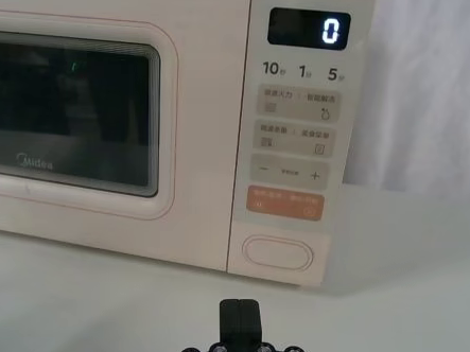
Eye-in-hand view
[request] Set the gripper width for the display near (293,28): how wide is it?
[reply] Roughly 0.9 inches.
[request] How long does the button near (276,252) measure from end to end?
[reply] Roughly 2.2 inches.
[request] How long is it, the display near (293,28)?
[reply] Roughly 2.0 inches.
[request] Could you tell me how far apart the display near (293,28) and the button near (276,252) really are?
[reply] Roughly 6.9 inches.
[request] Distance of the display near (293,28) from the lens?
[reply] Roughly 11.0 inches.
